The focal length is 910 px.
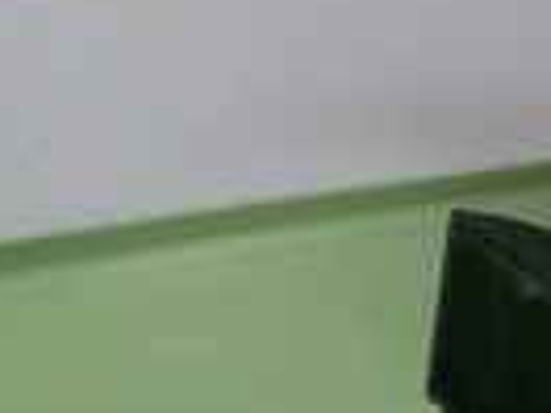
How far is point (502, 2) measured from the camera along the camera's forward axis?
0.588 meters

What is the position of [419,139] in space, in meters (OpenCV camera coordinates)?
(0.061, -0.030, 0.428)

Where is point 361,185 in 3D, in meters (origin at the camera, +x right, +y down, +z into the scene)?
(0.033, -0.009, 0.388)

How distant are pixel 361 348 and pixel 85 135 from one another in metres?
0.146

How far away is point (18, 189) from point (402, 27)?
0.272m

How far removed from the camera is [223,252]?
1.072 ft

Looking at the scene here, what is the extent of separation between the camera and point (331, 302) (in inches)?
12.57

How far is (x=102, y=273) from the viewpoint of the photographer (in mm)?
302

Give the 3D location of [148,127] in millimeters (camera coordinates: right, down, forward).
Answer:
(-55, -34, 389)

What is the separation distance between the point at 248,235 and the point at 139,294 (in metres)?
0.054

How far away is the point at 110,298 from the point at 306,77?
19.9 centimetres

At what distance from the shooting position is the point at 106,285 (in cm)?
29.8

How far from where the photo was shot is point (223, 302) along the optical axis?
0.306 metres

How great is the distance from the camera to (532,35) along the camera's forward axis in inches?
21.73

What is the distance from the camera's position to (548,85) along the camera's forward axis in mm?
501

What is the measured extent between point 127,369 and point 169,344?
1.8 centimetres

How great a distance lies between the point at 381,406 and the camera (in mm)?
286
